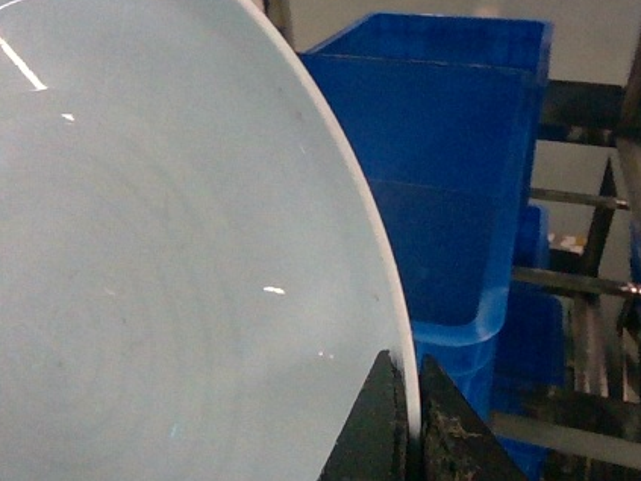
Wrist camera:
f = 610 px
Say how far pixel 303,358 is from pixel 397,29. [inches] -> 42.7 in
Which has more distance from the camera: pixel 329,313 or pixel 71,289? -> pixel 71,289
What's the 3D distance pixel 152,14 to pixel 71,289 (inches)? -> 2.4 in
